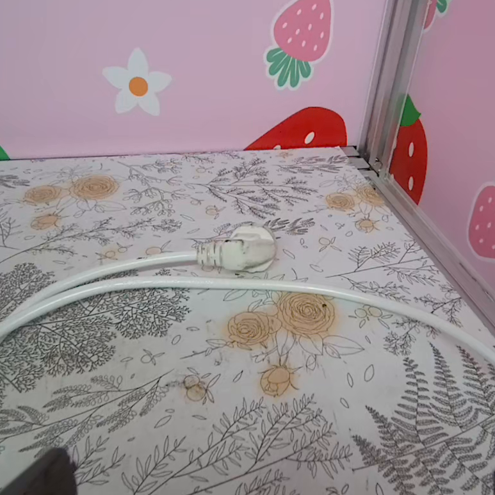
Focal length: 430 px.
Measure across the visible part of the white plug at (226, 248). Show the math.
Real size ≈ 5.9 cm
Edges: (196, 248), (275, 248)
Apparent size = 275 - 196 = 79 px
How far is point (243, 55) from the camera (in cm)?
45.3
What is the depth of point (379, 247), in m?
0.357
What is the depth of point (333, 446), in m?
0.219
